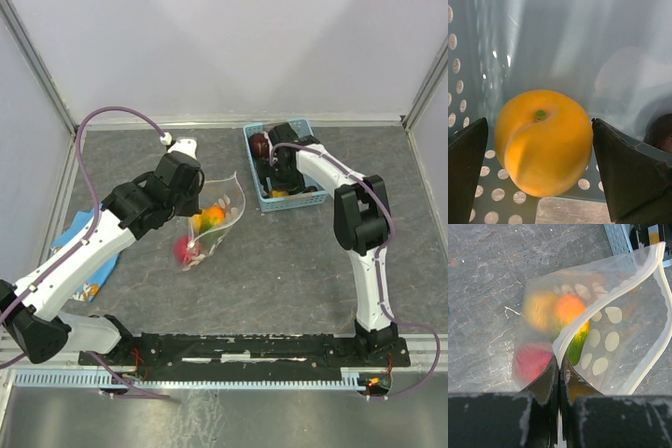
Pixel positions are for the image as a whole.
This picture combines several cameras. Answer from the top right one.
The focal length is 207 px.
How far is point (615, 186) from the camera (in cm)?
10.2
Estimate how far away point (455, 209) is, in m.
0.091
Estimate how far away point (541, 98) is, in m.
0.126
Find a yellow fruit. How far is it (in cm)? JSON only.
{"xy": [542, 147], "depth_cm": 10.7}
